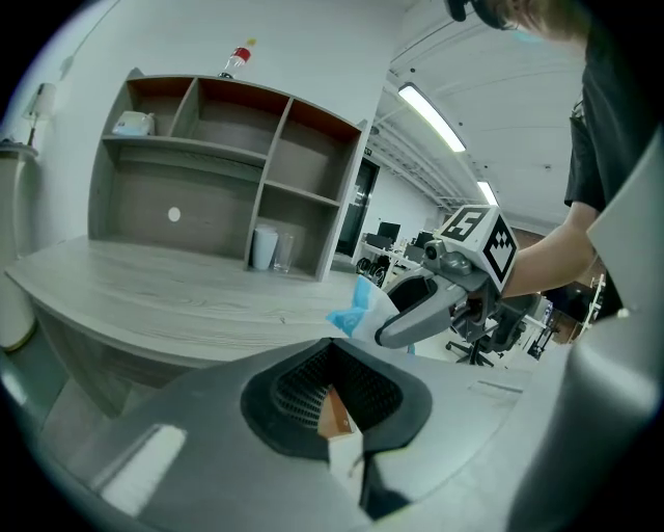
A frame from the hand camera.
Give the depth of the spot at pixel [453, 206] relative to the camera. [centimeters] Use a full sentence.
The spot at pixel [453, 206] sits 403.9 centimeters from the camera.
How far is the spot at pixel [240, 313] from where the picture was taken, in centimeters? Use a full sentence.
The range from the camera to the spot at pixel [240, 313] is 27.0 centimeters.
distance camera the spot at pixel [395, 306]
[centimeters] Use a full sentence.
Along the camera's viewing axis, the spot at pixel [395, 306] is 20.2 centimeters out.
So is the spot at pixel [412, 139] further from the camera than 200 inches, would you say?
Nope.
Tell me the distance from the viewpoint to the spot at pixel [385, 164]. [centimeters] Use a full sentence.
The range from the camera to the spot at pixel [385, 164] is 336.7 centimeters.
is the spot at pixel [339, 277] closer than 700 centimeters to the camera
Yep.
